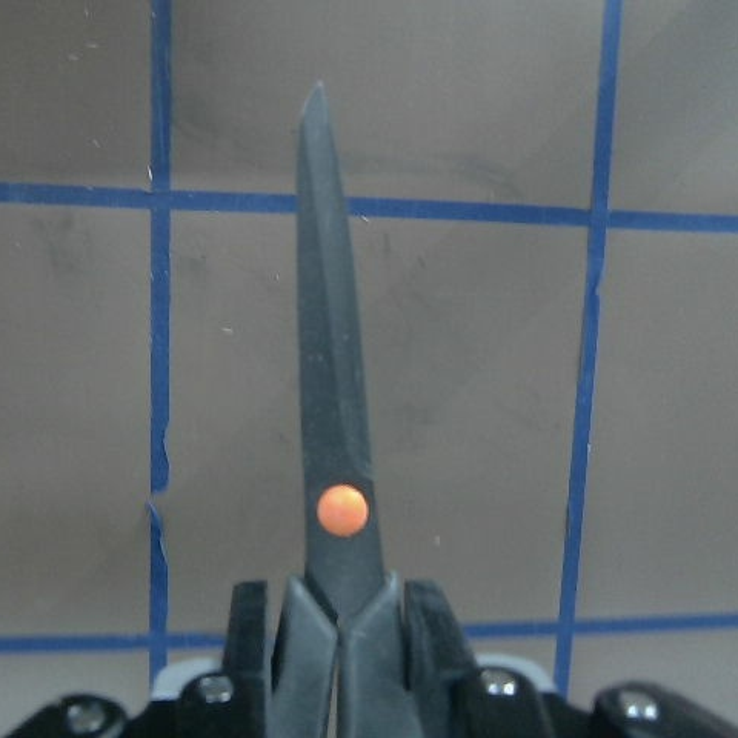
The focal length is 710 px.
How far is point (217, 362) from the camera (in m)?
0.381
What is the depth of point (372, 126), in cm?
37.4
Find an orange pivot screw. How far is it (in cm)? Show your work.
Pixel: (343, 508)
Edge pixels: (342, 485), (342, 537)
Size in pixels = 537 - 485 = 52 px
Actual size ≈ 1.1 cm
Distance = focal length · actual size / size in pixels = 710 · 1.1 / 52 = 15.0 cm
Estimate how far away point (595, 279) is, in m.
0.398
